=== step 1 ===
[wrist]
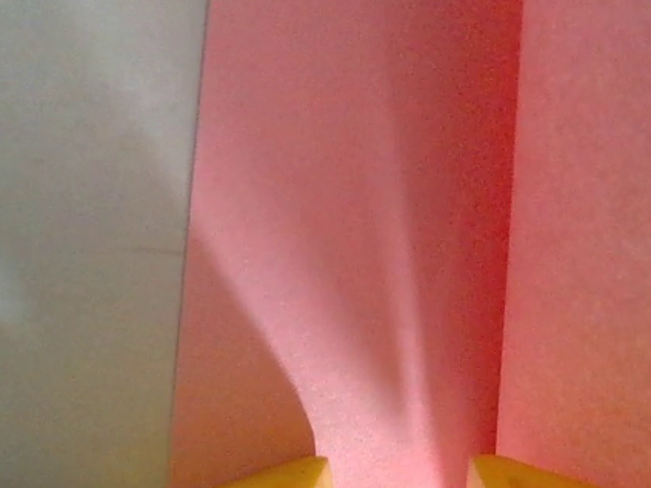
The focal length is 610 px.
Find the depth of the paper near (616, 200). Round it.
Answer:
It's about 8 cm away.
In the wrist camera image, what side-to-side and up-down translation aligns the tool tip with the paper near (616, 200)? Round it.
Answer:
3 cm to the right and 4 cm up.
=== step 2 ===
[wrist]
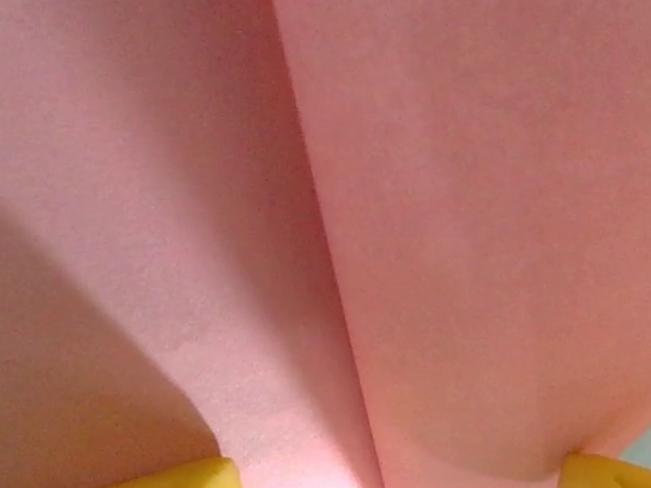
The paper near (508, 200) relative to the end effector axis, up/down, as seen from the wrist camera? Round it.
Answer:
Move 4 cm up.
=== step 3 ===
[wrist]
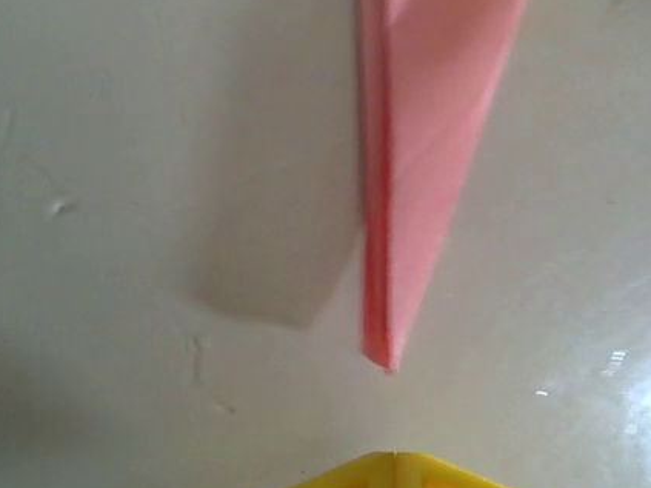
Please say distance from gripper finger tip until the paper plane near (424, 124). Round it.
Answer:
Around 6 cm to the paper plane near (424, 124).
